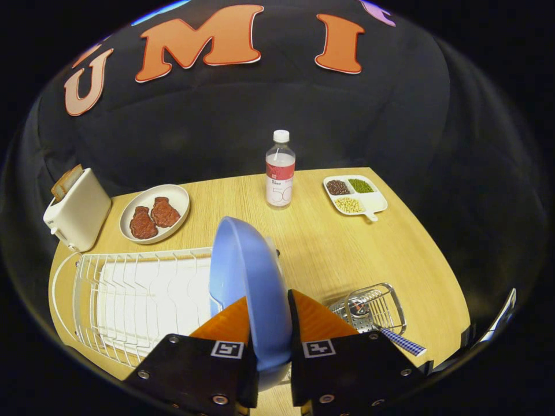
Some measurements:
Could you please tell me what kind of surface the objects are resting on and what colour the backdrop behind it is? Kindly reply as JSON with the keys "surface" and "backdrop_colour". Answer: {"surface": "light wooden table", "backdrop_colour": "black"}
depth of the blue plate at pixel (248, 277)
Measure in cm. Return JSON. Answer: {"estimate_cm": 9.6}
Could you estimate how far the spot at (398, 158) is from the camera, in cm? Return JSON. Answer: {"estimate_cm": 60.3}
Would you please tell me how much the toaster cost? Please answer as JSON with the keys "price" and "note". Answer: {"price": null, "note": "The price of the toaster can't be told from the photo."}
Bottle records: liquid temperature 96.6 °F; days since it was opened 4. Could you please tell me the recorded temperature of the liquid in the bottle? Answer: The recorded temperature of the liquid in the bottle is 96.6 °F.
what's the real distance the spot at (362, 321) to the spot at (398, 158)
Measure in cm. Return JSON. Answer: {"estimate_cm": 66.2}
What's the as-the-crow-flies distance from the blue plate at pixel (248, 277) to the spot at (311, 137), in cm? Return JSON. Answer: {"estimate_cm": 56.1}
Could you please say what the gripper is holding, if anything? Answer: The gripper is holding a blue, rounded dish.
